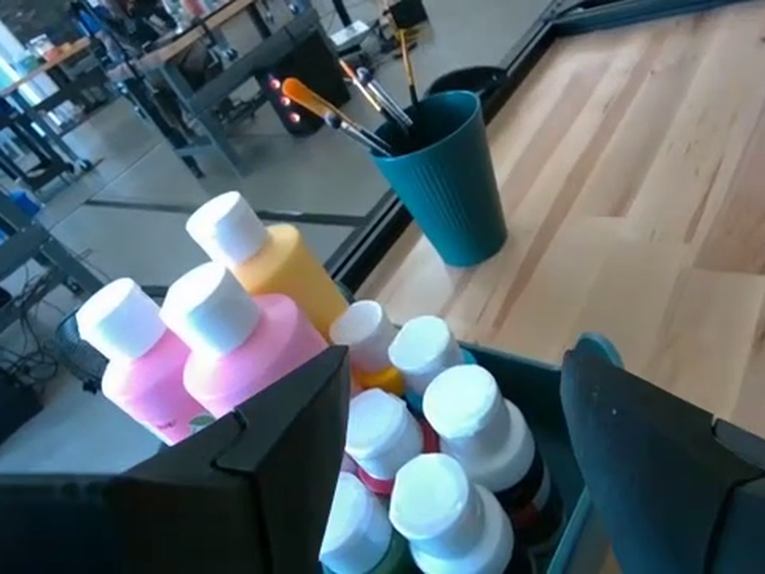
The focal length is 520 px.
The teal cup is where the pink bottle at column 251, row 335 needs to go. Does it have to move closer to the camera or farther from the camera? farther
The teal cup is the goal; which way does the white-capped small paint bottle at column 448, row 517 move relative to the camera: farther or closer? farther
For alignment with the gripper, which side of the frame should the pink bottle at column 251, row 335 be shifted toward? right
